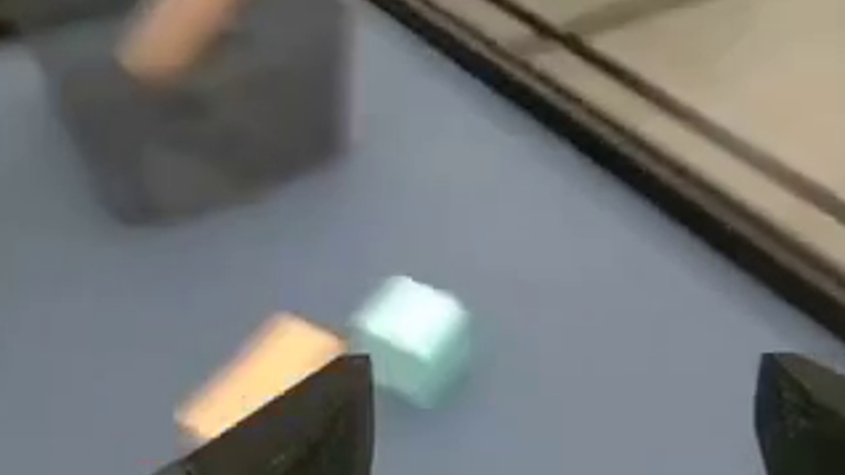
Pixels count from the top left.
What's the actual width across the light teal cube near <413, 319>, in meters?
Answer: 0.048
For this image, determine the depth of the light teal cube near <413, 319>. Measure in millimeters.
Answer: 324
